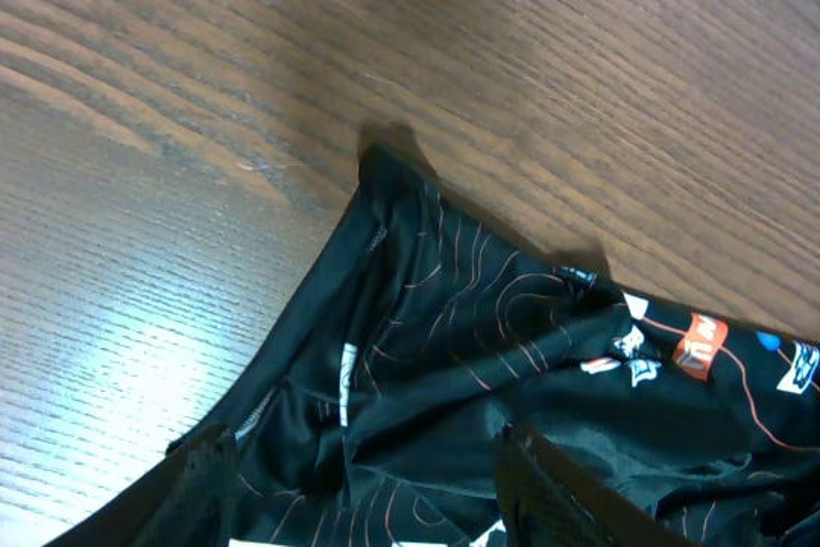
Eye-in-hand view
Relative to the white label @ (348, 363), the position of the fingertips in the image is lower.
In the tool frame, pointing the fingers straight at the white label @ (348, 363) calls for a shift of 1 centimetre left and 7 centimetres down.
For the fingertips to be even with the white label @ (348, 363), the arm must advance 12 centimetres.
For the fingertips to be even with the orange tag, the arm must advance 17 centimetres.
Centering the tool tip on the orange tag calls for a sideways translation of 19 centimetres right.
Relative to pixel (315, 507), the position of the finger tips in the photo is higher.
